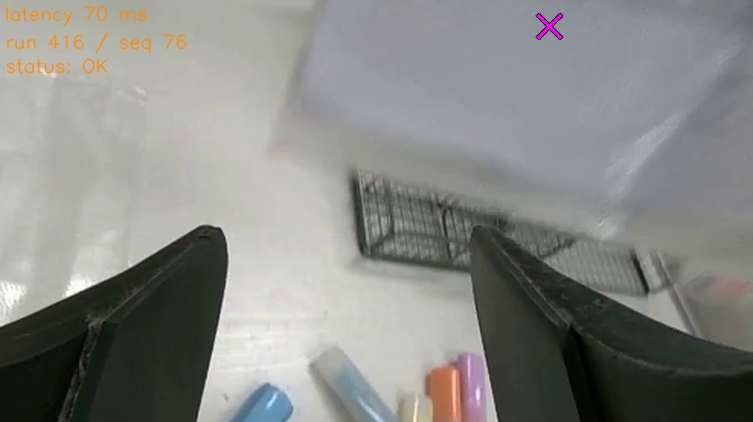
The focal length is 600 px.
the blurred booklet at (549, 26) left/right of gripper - Right.
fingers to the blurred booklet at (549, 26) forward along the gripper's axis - 12.1cm.
